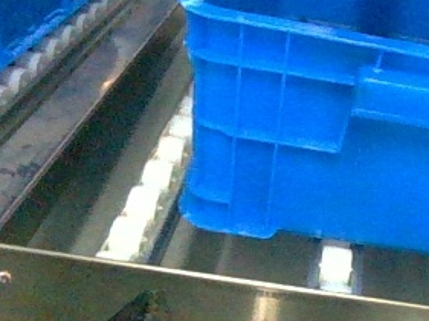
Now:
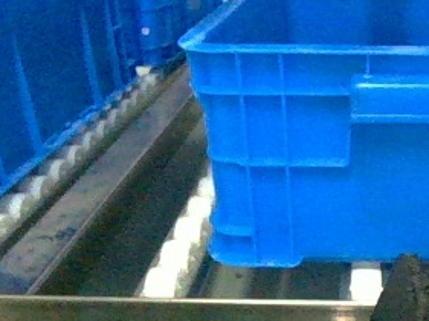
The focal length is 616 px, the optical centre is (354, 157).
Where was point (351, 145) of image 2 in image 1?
[346, 134]
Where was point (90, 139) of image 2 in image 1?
[55, 47]
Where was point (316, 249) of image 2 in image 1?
[292, 225]
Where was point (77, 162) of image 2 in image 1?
[39, 73]
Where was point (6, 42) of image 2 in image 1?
out of view
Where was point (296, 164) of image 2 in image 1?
[286, 143]
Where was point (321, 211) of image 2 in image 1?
[302, 190]
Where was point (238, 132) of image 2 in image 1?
[230, 101]
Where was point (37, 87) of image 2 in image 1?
out of view
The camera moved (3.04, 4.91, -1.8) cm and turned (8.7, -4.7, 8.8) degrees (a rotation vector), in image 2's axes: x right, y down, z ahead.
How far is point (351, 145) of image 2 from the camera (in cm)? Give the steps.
In image 1: (346, 134)
Lens distortion: small
Corrected for the turn = (346, 134) rotated by (-8.7, 4.7, -8.8) degrees = (400, 225)
Disparity in y = 225 - 145 = 80 px
Pixels from centre = 225 - 157 = 68 px
Depth = (focal length × move down - pixels from centre × move ahead) / disparity = (616 × 4.91 - 68 × (-1.8)) / 80 = (3024.56 - (-122.4)) / 80 = 3146.96 / 80 = 39.3 cm
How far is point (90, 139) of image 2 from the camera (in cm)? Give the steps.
In image 1: (55, 47)
Lens distortion: small
Corrected for the turn = (55, 47) rotated by (-8.7, 4.7, -8.8) degrees = (112, 184)
Disparity in y = 184 - 139 = 45 px
Pixels from centre = 184 - 157 = 27 px
Depth = (focal length × move down - pixels from centre × move ahead) / disparity = (616 × 4.91 - 27 × (-1.8)) / 45 = (3024.56 - (-48.6)) / 45 = 3073.16 / 45 = 68.3 cm
